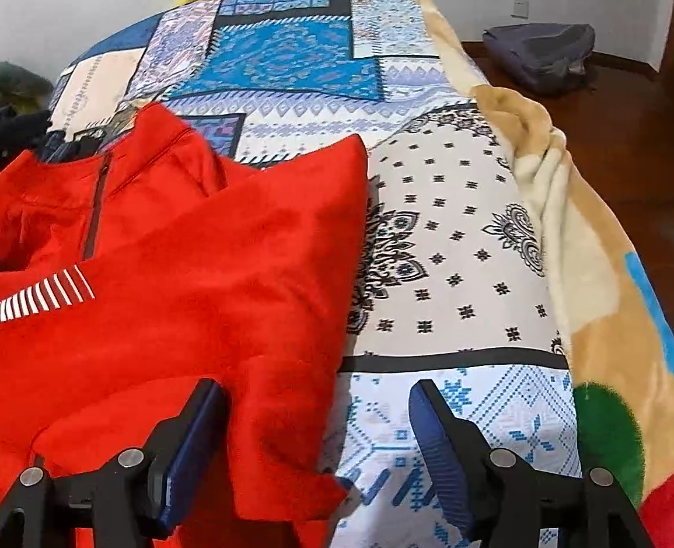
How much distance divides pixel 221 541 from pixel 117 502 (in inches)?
1.98

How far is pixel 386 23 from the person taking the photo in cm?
46.5

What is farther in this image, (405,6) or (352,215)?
(405,6)

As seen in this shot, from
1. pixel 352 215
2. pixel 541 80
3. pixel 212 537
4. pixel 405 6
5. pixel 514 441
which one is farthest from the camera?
pixel 541 80

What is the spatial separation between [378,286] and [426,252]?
0.030 m

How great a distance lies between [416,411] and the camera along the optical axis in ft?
0.345

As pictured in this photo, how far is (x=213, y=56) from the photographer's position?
454 mm

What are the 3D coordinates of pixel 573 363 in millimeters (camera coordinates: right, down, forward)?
(117, 41, 145)

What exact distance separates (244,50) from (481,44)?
123.2 centimetres

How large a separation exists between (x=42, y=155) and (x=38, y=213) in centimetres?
13.6

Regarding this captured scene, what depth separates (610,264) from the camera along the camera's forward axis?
0.184 metres

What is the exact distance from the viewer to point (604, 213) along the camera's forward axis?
0.220 metres

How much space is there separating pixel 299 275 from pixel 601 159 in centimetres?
123.1

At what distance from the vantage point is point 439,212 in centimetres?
18.6

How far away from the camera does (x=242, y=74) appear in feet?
1.274

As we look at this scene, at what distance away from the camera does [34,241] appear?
262mm

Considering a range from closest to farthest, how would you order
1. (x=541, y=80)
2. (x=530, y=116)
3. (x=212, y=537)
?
1. (x=212, y=537)
2. (x=530, y=116)
3. (x=541, y=80)

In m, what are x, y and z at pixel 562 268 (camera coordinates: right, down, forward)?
(0.129, -0.005, 0.176)

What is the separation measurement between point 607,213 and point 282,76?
0.379m

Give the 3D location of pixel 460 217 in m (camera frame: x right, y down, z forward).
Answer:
(0.064, -0.030, 0.179)

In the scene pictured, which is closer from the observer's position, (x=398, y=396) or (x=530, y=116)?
(x=398, y=396)

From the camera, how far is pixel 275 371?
0.381ft

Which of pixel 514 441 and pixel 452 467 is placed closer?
pixel 452 467
